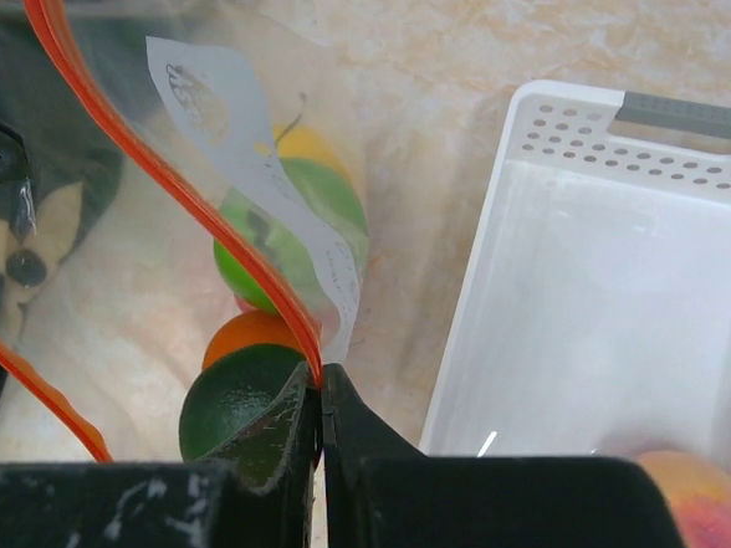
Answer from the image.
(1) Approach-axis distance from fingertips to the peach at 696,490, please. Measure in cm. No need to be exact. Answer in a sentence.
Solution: Projected onto the approach axis, the distance from the fingertips to the peach at 696,490 comes to 1 cm.
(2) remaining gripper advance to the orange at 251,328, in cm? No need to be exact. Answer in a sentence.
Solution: The axial distance from the jaws to the orange at 251,328 is 7 cm.
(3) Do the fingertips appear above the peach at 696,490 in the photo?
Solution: Yes.
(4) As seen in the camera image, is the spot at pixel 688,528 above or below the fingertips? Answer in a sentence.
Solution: In the camera image, the spot at pixel 688,528 is below the fingertips.
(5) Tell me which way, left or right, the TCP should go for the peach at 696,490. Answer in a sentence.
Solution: The side of the gripper that the peach at 696,490 is on is the right.
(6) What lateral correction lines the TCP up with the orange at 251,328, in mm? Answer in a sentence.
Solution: The side offset from the fingertips to the orange at 251,328 works out to 37 mm to the left.
